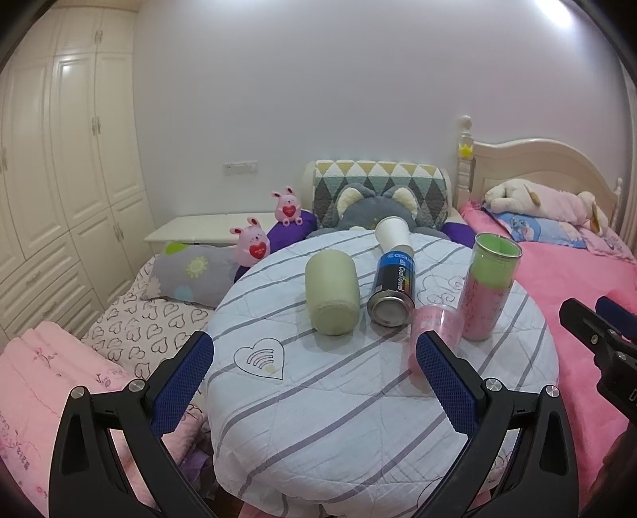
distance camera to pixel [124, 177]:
136.8 cm
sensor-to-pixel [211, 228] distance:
136.5 cm
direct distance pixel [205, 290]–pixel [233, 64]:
127.5 cm
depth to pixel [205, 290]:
101.1 cm
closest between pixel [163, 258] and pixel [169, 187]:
Pixel [163, 258]
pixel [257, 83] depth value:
108.1 cm
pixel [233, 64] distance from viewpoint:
102.5 cm
